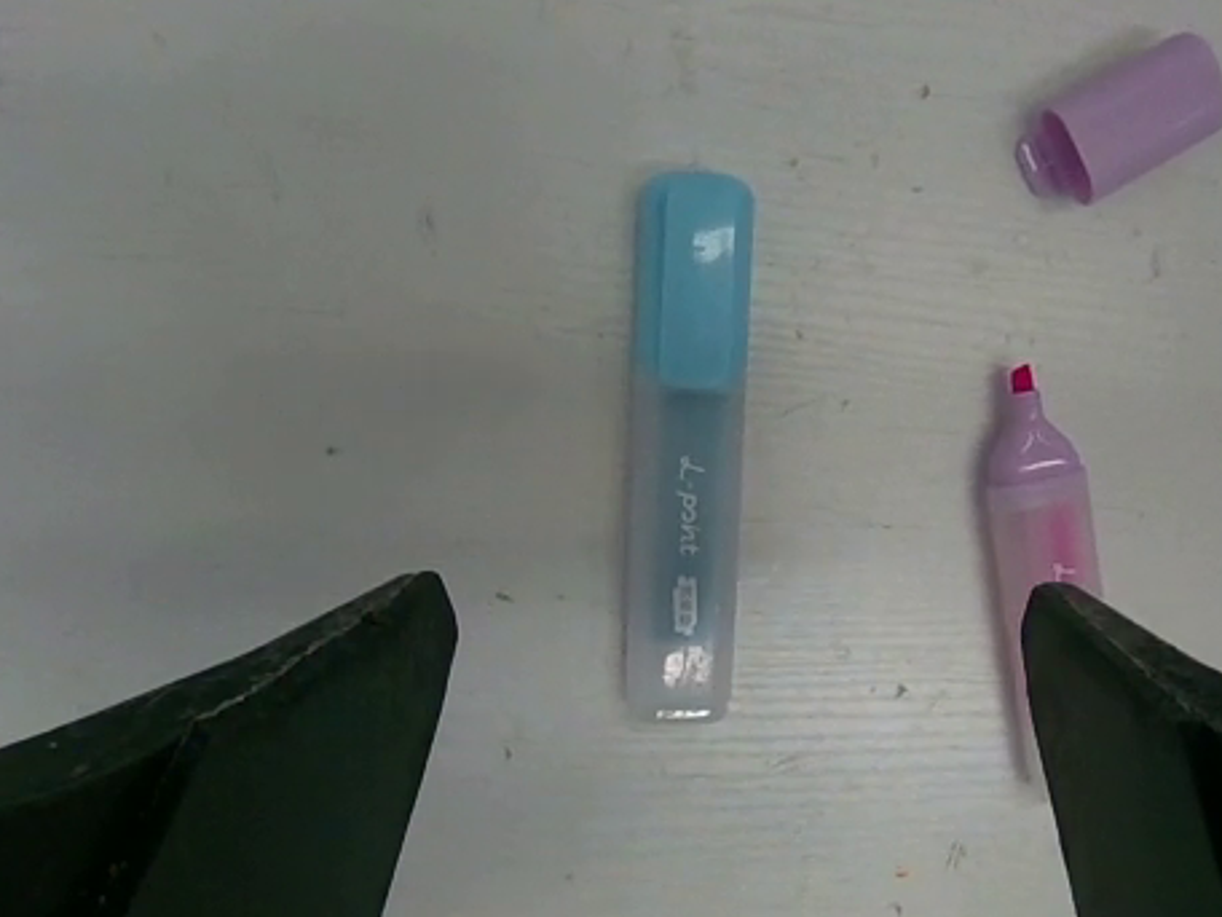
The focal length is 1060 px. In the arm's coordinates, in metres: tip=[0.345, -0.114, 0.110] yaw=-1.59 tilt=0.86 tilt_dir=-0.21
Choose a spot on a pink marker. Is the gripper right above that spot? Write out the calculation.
Pink marker: at (1038, 481)
Going straight down, the gripper lands at: (669, 544)
Error right in the image ≈ 0.083 m
Error up in the image ≈ 0.013 m
Image right, in the arm's axes = (cos(yaw), sin(yaw)) = (cos(-1.59), sin(-1.59)) = (-0.019, -1.000)
Image up, in the arm's axes = (-sin(yaw), cos(yaw)) = (1.000, -0.019)
Move = error right * image right + error up * image up = 0.083 * (-0.019, -1.000) + 0.013 * (1.000, -0.019) = (0.011, -0.083) m
Target = tip + move = (0.345, -0.114) + (0.011, -0.083) = (0.356, -0.197) m
Distance to move = sqrt(0.011^2 + (-0.083)^2) = 0.084 m
Lined up (within 0.02 m)? 0.084 >= 0.02, so no
